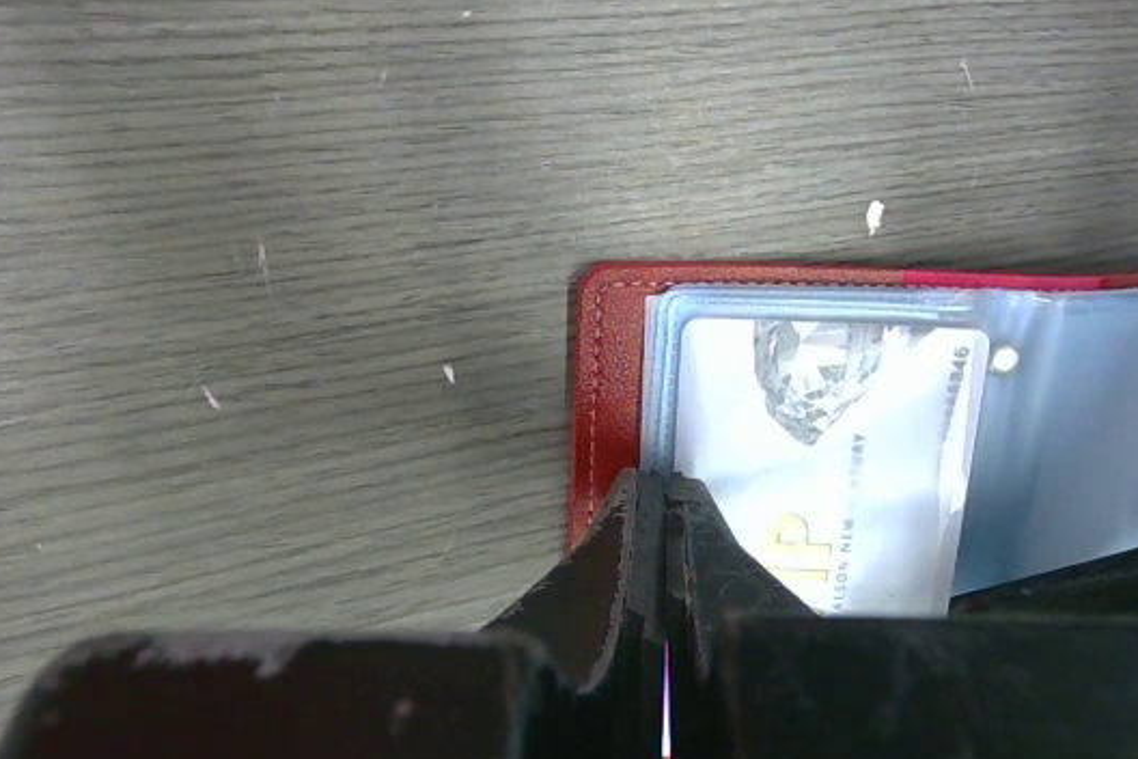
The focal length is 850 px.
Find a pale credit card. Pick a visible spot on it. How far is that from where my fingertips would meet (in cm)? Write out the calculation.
Where the fingertips would meet: at (661, 498), depth ~ 14.9 cm
Pale credit card: at (824, 432), depth ~ 15.3 cm
Ahead = object depth - fingertip depth = 15.3 - 14.9 = 0.4 cm
Right of the fingertips ~ 2.9 cm
Down from the fingertips ~ -1.1 cm
Straight-line distance = sqrt(ahead**2 + right**2 + down**2) = sqrt(0.4**2 + 2.9**2 + (-1.1)**2) = 3.1 cm
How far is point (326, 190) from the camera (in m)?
0.120
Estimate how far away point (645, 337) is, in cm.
14.4
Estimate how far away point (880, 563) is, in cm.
16.2
